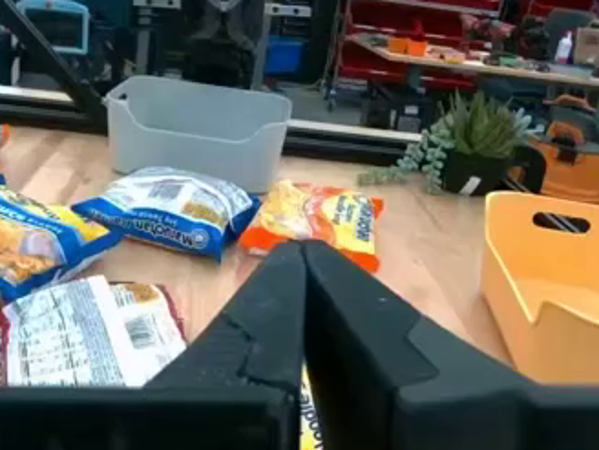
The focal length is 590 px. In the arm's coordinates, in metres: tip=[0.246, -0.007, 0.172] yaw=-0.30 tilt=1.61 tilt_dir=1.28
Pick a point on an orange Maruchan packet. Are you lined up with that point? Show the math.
Orange Maruchan packet: at (305, 211)
Going straight down, the gripper lands: below the image
Gap right in the image ~ 0.065 m
Gap up in the image ~ 0.378 m
Image right, in the arm's axes = (cos(yaw), sin(yaw)) = (cos(-0.30), sin(-0.30)) = (0.955, -0.296)
Image up, in the arm's axes = (-sin(yaw), cos(yaw)) = (0.296, 0.955)
Move = gap right * image right + gap up * image up = 0.065 * (0.955, -0.296) + 0.378 * (0.296, 0.955) = (0.174, 0.342) m
Target = tip + move = (0.246, -0.007) + (0.174, 0.342) = (0.420, 0.335) m
Distance to move = sqrt(0.174**2 + 0.342**2) = 0.384 m
Lined up (within 0.02 m)? 0.384 >= 0.02, so no
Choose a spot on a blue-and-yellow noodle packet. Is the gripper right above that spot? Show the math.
Blue-and-yellow noodle packet: at (10, 244)
Going straight down, the gripper lands: below the image
Gap right in the image ~ -0.144 m
Gap up in the image ~ 0.250 m
Image right, in the arm's axes = (cos(yaw), sin(yaw)) = (cos(-0.30), sin(-0.30)) = (0.955, -0.296)
Image up, in the arm's axes = (-sin(yaw), cos(yaw)) = (0.296, 0.955)
Move = gap right * image right + gap up * image up = -0.144 * (0.955, -0.296) + 0.250 * (0.296, 0.955) = (-0.064, 0.281) m
Target = tip + move = (0.246, -0.007) + (-0.064, 0.281) = (0.182, 0.274) m
Distance to move = sqrt((-0.064)**2 + 0.281**2) = 0.288 m
Lined up (within 0.02 m)? 0.288 >= 0.02, so no
